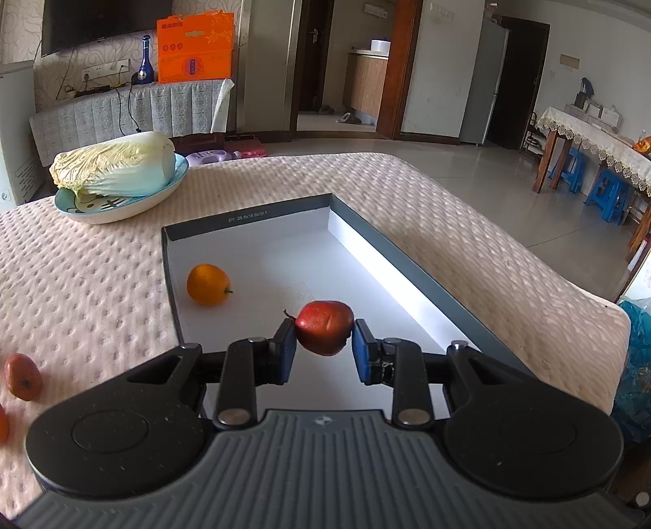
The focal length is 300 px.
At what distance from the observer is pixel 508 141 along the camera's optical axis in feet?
11.11

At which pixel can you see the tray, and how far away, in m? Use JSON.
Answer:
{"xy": [439, 300], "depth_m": 0.209}

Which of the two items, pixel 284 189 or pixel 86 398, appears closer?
pixel 86 398

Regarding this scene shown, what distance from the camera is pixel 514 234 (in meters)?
1.52

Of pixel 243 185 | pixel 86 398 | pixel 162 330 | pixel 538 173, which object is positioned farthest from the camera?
pixel 538 173

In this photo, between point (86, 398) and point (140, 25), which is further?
point (140, 25)

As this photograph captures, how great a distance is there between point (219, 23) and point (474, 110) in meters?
2.71

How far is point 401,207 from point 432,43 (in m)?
2.58

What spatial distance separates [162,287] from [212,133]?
1.56 meters

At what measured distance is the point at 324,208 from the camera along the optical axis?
1.030 feet

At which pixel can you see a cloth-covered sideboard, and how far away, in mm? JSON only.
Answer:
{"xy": [134, 108], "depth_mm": 1224}

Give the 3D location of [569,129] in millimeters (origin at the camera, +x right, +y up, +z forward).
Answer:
(1863, 959, 1599)

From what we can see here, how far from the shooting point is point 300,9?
5.057ft

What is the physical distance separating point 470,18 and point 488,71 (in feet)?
2.22

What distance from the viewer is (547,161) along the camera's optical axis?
1.92m

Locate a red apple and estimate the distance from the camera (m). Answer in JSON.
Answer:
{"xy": [324, 326], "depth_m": 0.130}

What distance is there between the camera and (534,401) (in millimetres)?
56

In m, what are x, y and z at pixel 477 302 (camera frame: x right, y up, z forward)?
(0.146, -0.045, 0.263)

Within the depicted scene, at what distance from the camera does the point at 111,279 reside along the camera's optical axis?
0.767ft

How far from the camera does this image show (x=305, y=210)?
0.30 meters

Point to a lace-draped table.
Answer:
(590,130)
